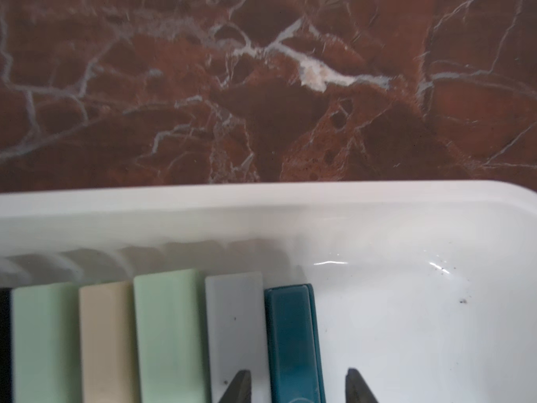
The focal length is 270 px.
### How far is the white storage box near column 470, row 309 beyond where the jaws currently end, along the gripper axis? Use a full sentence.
Only counting the approach direction, the white storage box is forward of the fingertip plane by 6.3 cm.

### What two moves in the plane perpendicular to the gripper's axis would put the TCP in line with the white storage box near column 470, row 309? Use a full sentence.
In the gripper frame, pointing the fingers straight at the white storage box near column 470, row 309 calls for a shift of 10.7 cm to the right and 2.4 cm down.

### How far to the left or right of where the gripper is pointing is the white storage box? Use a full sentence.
I need to move sideways to line up with the white storage box, and the move is 10.7 cm to the right.

